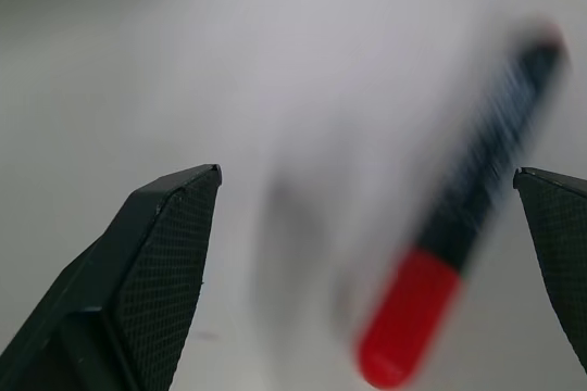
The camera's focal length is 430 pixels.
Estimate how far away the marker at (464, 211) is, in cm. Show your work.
Real size: about 1.5 cm
Edges: (437, 197), (485, 222)
Apparent size = sqrt((485 - 437)^2 + (222 - 197)^2) = 54 px
Depth = focal length * real size / apparent size = 430 * 1.5 / 54 = 11.9 cm
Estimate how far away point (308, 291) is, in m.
0.118
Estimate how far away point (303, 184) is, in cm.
13.1
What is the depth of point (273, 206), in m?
0.126
